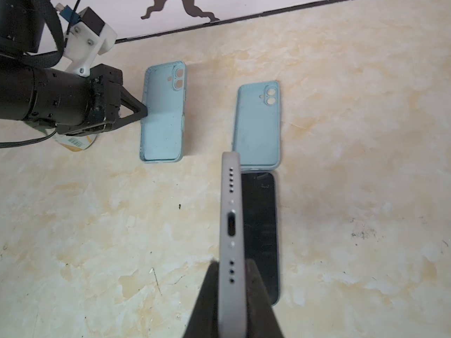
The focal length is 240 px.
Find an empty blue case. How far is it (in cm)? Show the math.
Pixel: (163, 121)
Opposite edges: (160, 162), (165, 63)
Span in the image = sqrt((165 - 160)**2 + (162 - 63)**2) = 99 px
Physical span ~ 14.9 cm
Depth = focal length * physical span / span in the image = 240 * 14.9 / 99 = 36.1 cm
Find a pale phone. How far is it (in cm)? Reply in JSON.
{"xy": [232, 194], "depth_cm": 9.3}
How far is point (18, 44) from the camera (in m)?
0.210
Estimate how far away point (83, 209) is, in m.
0.392
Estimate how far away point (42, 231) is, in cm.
39.3
